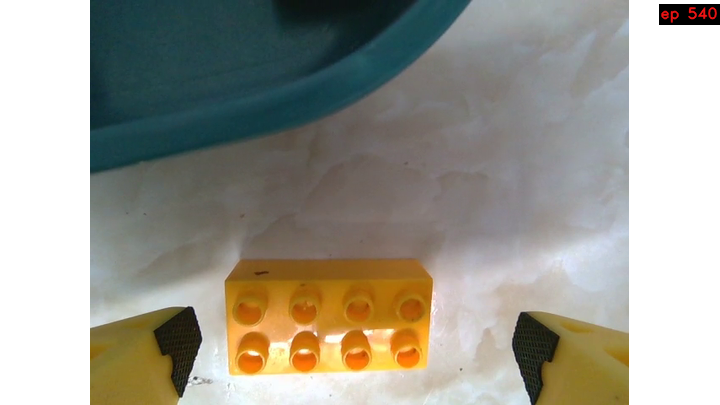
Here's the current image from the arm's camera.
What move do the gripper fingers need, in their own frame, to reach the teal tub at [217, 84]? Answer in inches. left by 1.7 inches, then up by 2.4 inches, then forward by 1.5 inches
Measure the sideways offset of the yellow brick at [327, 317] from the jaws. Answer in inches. left by 0.3 inches
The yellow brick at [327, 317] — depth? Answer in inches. 4.0 inches
